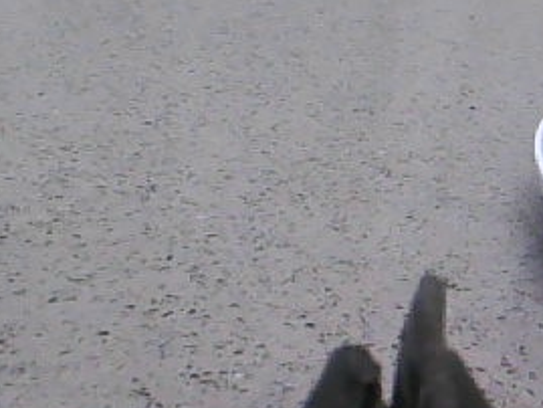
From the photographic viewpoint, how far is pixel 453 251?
31.8cm

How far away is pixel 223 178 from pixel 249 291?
0.076m

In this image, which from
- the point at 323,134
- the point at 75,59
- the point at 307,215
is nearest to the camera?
the point at 307,215

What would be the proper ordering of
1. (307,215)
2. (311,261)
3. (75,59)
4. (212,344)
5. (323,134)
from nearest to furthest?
(212,344) < (311,261) < (307,215) < (323,134) < (75,59)

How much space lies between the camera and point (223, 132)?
0.394m

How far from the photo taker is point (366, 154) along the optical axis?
385 mm

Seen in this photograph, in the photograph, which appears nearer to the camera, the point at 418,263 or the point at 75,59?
the point at 418,263

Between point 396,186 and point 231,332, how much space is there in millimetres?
112

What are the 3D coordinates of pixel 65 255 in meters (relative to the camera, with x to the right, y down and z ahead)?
(-0.059, 0.015, 0.302)

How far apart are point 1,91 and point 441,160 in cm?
17.7

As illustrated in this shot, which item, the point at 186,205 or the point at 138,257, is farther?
the point at 186,205

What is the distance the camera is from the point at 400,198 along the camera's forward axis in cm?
35.1

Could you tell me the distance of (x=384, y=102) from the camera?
1.441 ft

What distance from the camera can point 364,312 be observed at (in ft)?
0.926

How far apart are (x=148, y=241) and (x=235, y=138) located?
8.8 centimetres

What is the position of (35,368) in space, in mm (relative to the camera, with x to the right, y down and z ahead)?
(-57, 40, 253)

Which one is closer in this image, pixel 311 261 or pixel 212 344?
pixel 212 344

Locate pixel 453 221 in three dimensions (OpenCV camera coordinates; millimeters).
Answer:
(62, 6, 337)

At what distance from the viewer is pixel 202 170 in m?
0.361

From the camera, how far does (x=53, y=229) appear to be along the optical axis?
0.317 meters

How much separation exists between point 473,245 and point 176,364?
114mm

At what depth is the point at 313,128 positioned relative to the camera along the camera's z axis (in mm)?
405

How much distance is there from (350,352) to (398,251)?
0.674 feet
